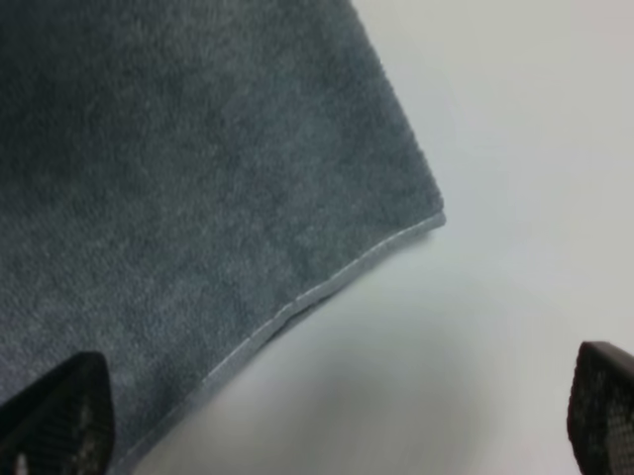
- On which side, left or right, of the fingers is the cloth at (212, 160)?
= left
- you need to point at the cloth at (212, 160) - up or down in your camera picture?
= up
